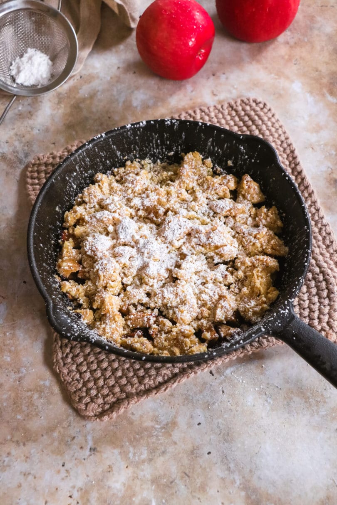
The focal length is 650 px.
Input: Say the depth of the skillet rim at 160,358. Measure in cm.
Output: about 56.0 centimetres
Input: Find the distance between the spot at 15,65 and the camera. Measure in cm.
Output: about 76.9 centimetres
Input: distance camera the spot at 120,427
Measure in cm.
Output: about 64.9 centimetres
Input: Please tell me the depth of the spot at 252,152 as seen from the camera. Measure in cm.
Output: about 65.8 centimetres
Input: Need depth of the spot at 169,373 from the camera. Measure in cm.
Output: about 64.7 centimetres
